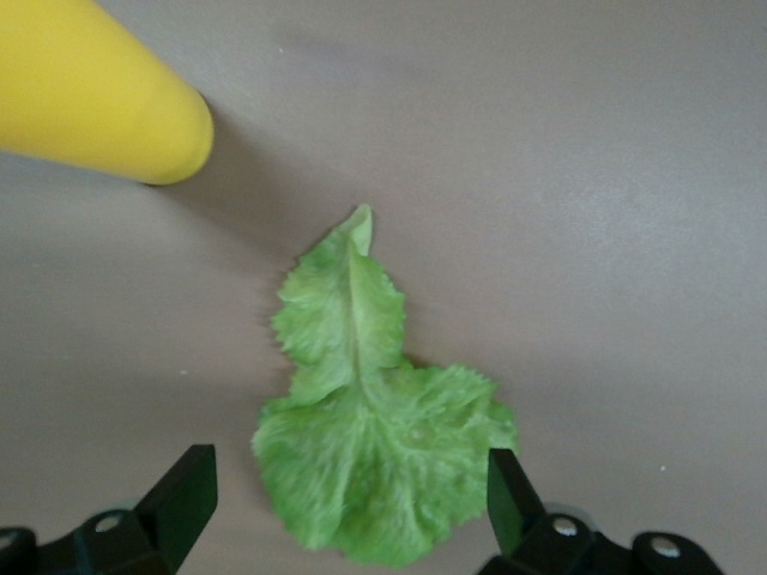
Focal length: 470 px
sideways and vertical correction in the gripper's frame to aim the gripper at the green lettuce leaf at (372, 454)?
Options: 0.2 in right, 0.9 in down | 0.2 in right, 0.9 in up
0.2 in right, 0.9 in down
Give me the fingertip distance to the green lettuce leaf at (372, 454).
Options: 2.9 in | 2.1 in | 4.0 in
2.1 in
